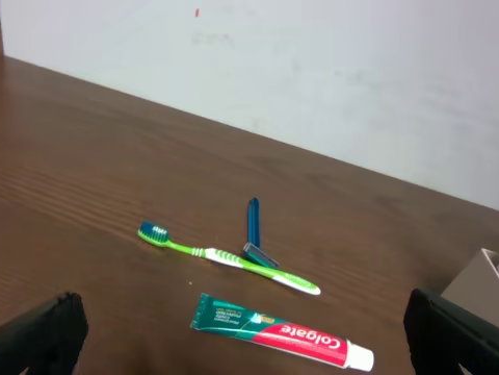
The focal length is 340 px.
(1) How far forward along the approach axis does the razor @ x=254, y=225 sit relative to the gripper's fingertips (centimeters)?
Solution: 25.7 centimeters.
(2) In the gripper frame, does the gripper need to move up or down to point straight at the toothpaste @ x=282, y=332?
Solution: Down.
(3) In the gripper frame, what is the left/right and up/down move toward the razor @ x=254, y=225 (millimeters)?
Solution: Right by 19 millimeters; down by 135 millimeters.
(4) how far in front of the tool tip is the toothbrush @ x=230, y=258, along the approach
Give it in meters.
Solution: 0.195 meters.
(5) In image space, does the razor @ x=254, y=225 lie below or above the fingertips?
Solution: Above.
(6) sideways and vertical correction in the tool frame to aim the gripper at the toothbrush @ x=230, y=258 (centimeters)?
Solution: Left by 0.6 centimeters; down by 13.4 centimeters.
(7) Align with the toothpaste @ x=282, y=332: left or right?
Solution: Right.
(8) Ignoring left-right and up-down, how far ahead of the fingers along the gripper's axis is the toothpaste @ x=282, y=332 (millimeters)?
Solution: 117 millimeters.
